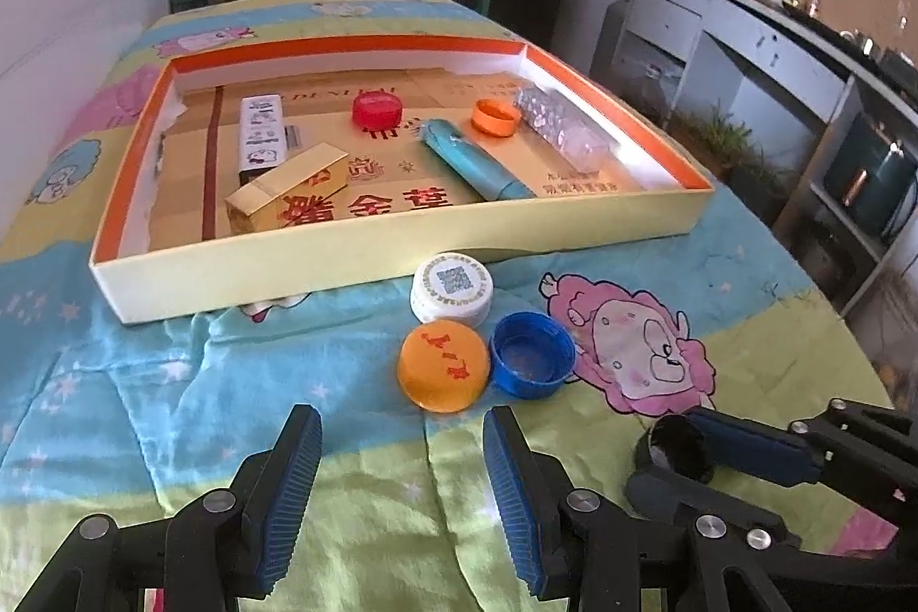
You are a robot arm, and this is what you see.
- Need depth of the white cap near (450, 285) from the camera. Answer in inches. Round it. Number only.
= 6
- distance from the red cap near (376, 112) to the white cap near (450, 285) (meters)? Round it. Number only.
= 0.13
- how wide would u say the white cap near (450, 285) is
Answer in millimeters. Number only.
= 29
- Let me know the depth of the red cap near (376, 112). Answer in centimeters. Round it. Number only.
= 23
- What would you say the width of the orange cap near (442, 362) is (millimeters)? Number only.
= 29
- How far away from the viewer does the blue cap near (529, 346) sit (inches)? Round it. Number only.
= 6
